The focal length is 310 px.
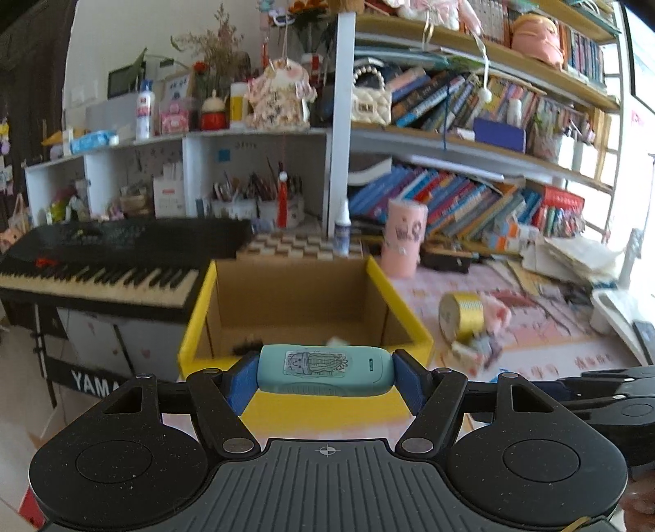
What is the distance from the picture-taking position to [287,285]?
44.5 cm

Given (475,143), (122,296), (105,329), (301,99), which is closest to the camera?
(122,296)

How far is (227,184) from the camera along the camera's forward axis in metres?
0.87

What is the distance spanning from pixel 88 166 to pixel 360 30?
893 millimetres

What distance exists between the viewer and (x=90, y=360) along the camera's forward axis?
103.4 centimetres

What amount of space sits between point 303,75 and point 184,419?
2.220ft

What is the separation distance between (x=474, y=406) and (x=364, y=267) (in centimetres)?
37.7

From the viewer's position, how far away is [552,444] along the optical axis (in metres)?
0.05

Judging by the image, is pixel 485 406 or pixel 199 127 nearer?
pixel 485 406

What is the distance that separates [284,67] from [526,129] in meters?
0.70

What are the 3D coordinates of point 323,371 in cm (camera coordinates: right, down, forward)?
(-0.2, 4.0, 13.2)

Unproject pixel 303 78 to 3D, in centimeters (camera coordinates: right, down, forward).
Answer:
(-5.6, -44.9, 56.5)

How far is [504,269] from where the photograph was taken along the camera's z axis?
745mm

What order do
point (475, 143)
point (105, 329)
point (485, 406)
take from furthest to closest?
point (105, 329) > point (475, 143) > point (485, 406)

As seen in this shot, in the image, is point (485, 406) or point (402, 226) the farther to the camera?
point (402, 226)

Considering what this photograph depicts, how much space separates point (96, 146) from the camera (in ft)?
2.25

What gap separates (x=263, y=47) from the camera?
67.4 centimetres

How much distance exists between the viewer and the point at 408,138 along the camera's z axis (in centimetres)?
74.1

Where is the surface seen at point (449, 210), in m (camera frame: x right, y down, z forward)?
(0.339, -0.203, 0.799)

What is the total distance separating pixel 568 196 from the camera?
771mm

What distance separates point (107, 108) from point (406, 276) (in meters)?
1.16

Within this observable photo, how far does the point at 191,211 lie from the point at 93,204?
0.39 m
